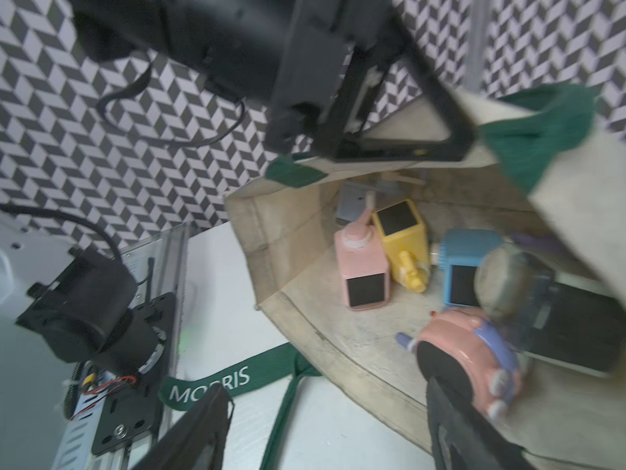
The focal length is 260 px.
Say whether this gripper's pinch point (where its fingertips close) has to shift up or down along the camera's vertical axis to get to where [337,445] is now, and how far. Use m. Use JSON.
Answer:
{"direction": "down", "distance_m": 0.130}

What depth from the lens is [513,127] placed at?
5.04 inches

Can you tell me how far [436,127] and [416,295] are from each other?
0.215 meters

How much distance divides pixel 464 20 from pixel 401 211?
0.557 meters

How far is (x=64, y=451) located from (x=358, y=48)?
457 mm

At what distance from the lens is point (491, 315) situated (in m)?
0.214

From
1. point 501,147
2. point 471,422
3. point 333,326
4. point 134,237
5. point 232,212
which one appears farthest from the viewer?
point 134,237

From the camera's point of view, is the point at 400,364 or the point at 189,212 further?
the point at 189,212

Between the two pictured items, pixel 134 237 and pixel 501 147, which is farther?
pixel 134 237

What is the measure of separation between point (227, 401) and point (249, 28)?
0.142 metres

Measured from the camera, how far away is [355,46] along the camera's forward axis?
0.111 meters

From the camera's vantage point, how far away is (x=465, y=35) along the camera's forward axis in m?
0.627

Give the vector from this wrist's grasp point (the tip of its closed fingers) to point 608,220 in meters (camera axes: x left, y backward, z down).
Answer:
(-0.129, -0.029, -0.058)

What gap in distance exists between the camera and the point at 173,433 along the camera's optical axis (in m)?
0.070

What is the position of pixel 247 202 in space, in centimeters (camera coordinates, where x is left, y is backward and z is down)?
(6.5, -25.6, -3.0)

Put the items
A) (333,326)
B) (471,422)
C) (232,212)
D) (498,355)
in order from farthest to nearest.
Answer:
(333,326) > (232,212) > (498,355) > (471,422)

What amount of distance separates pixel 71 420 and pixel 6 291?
197 mm

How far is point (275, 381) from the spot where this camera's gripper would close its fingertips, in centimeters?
23.1

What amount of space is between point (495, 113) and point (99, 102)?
33.3 centimetres

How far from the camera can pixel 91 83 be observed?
39.6cm

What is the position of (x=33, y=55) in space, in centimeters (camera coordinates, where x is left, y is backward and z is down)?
(40.3, -35.7, -24.0)

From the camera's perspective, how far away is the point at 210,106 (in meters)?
0.481

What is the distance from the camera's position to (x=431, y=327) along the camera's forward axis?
230 mm

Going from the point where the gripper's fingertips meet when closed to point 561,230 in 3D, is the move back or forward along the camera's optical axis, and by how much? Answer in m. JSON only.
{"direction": "forward", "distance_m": 0.037}

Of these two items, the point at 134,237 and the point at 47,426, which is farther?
the point at 134,237

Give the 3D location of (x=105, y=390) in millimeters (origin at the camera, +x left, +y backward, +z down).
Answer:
(251, -300, 175)

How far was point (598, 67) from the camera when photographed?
479mm
